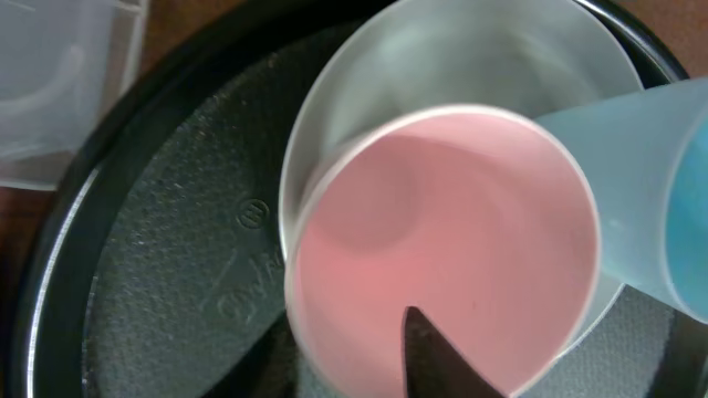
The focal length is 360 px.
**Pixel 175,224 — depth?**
149 mm

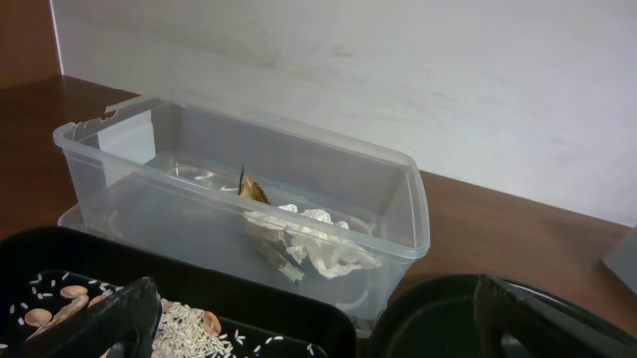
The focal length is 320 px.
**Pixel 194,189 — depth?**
242 mm

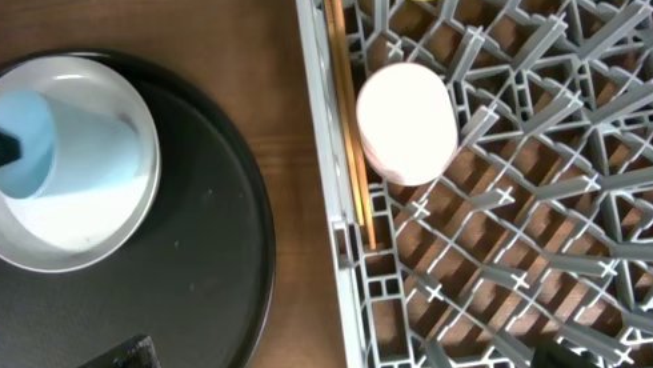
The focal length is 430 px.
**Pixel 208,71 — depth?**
400 mm

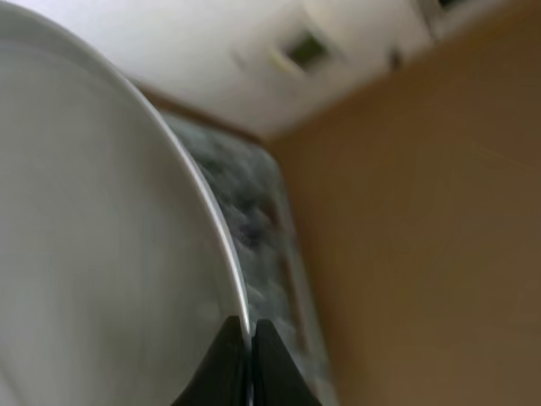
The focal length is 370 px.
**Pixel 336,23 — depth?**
544 mm

